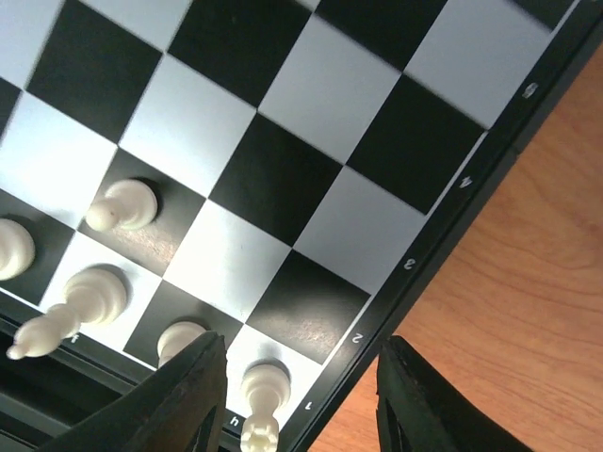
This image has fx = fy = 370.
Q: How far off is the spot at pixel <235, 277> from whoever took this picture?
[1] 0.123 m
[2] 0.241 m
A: 1
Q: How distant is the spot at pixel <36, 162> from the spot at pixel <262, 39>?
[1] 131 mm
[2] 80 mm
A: 2
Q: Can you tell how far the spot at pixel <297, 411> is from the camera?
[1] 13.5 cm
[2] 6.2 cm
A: 1
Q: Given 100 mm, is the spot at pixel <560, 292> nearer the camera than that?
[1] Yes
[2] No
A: 2
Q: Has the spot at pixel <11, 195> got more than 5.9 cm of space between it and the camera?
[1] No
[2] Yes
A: 2
